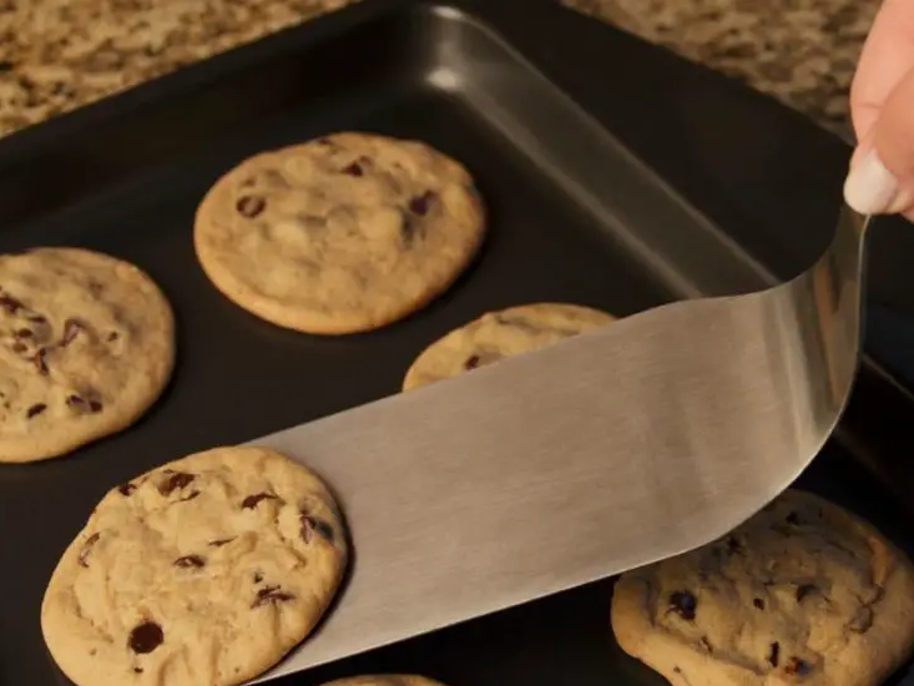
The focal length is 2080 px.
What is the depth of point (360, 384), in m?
0.503
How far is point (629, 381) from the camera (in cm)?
45.8
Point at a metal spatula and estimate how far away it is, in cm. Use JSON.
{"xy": [577, 457], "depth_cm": 44.9}
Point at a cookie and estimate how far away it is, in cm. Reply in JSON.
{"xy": [193, 578], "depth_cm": 45.3}
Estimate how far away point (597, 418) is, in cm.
45.4
